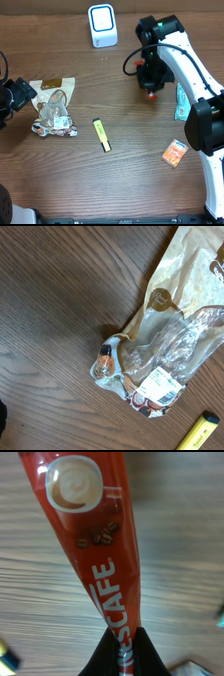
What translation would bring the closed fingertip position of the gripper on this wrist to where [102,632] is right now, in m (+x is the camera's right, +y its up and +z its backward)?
(-0.017, -0.039, -0.122)

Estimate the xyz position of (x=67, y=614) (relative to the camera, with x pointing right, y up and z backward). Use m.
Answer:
(-0.044, -0.051, -0.206)

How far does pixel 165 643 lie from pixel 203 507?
5.98 inches

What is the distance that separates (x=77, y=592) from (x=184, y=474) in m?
0.130

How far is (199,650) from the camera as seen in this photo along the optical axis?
0.718 ft

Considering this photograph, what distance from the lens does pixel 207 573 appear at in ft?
0.532

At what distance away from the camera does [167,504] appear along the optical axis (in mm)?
136

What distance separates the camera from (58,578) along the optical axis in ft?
0.595

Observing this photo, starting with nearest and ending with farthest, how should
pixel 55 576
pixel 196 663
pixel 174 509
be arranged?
pixel 174 509, pixel 55 576, pixel 196 663

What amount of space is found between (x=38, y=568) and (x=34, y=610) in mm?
53

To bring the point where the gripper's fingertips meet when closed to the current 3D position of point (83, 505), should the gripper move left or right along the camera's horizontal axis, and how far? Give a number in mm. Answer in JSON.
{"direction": "left", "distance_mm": 17}

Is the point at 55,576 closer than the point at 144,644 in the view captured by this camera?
No

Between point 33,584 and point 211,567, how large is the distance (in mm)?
156

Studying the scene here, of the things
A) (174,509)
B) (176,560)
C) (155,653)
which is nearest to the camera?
(155,653)

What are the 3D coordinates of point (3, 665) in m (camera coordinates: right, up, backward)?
(-0.124, -0.117, -0.243)

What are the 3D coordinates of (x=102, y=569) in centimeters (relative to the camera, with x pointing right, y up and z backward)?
(-0.3, -0.2, -7.1)

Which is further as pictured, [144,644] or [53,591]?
[53,591]

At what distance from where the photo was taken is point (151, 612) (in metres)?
0.194

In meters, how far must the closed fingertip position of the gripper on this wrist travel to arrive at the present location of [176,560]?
0.086

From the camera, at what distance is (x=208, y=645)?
213 millimetres

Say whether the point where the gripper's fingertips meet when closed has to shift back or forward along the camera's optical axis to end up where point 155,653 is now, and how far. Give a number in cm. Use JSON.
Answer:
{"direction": "back", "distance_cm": 2.8}

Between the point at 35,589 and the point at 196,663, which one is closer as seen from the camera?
the point at 35,589

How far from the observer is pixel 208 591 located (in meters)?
0.172

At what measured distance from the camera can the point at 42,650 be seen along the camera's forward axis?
24.5 centimetres

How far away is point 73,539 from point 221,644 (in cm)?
21.5

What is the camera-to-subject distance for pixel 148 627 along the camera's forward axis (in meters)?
0.205

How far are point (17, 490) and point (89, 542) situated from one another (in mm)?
103
